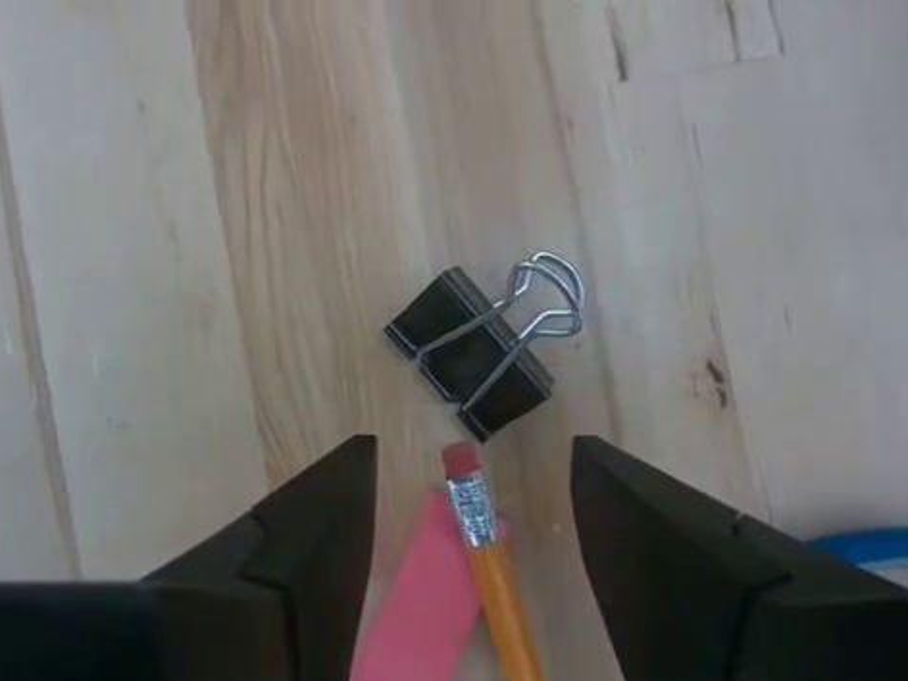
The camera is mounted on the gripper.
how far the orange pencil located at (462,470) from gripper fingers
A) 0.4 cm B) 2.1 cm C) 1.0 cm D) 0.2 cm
B) 2.1 cm
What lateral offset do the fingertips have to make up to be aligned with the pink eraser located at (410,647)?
Left by 1.2 cm.
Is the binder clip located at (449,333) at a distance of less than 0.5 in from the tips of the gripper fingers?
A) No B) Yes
A) No
